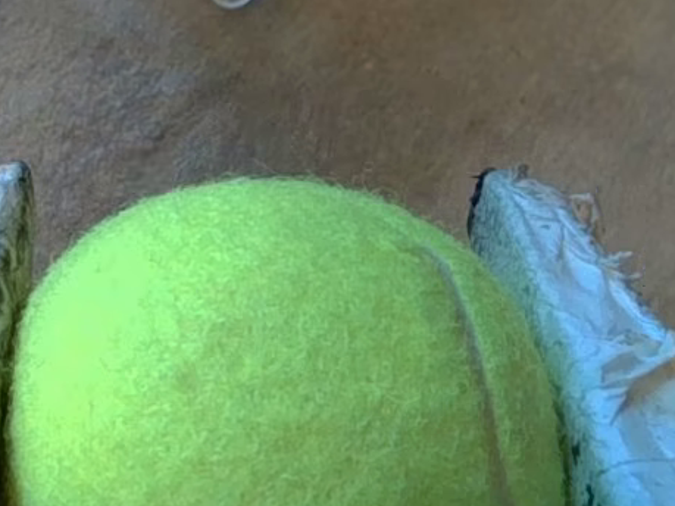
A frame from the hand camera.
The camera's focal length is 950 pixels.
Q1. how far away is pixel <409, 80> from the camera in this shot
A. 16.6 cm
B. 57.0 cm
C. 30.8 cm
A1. B

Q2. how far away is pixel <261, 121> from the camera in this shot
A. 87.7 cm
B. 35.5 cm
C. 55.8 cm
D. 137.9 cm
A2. C

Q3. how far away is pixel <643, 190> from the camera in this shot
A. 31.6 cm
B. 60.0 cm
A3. B

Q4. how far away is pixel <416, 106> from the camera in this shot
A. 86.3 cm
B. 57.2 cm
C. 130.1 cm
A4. B

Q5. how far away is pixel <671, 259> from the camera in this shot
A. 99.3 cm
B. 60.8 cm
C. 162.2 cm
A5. B

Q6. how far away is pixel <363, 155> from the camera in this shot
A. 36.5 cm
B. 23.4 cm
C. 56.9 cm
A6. C

